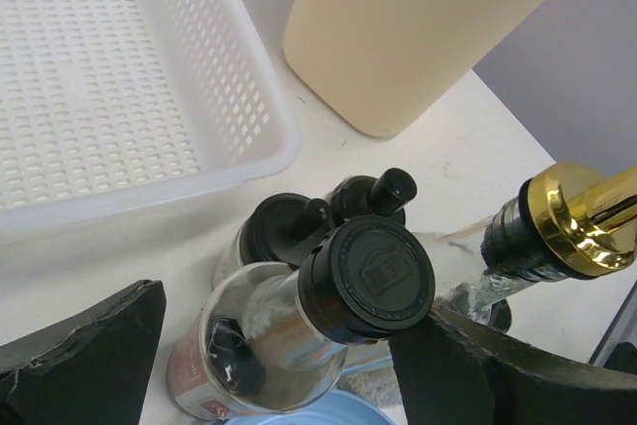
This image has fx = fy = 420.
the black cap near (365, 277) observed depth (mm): 103
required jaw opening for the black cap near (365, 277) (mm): 35
